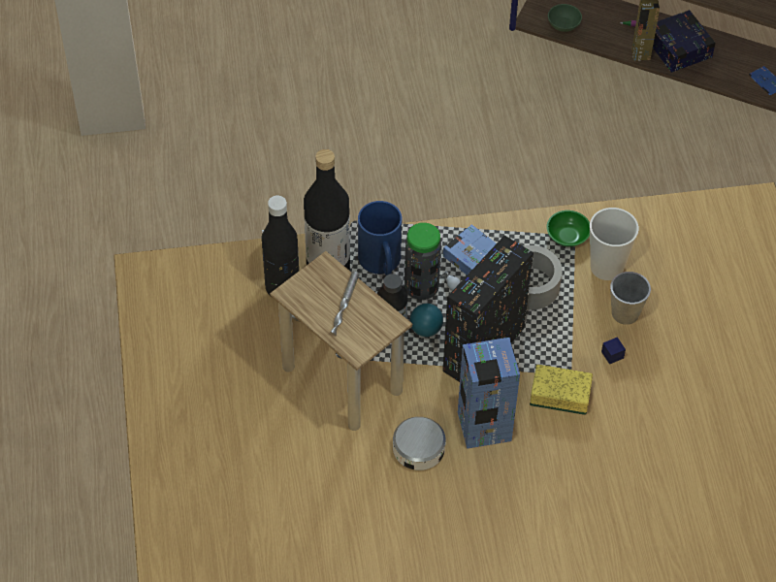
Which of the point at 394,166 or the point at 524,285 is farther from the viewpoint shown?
the point at 394,166

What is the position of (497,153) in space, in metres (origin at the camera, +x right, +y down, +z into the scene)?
(0.271, -0.341, 4.556)

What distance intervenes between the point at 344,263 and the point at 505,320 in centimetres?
31.3

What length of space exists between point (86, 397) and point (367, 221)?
121.9 centimetres

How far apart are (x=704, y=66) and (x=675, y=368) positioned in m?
1.824

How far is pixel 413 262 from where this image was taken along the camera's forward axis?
10.031ft

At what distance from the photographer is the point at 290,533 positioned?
2.883 metres

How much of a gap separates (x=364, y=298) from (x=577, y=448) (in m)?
0.431

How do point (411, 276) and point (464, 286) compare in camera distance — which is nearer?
point (464, 286)

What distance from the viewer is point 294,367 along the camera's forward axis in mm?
3059

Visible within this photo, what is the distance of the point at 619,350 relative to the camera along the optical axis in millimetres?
3055

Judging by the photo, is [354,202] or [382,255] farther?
[354,202]

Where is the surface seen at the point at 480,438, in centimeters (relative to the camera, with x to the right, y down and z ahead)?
(14.9, 23.9, 295.7)

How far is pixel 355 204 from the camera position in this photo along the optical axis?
445.9cm

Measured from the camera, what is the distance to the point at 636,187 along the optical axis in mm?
4497

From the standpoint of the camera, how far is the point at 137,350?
10.103 ft

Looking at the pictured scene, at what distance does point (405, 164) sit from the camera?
453.3 cm
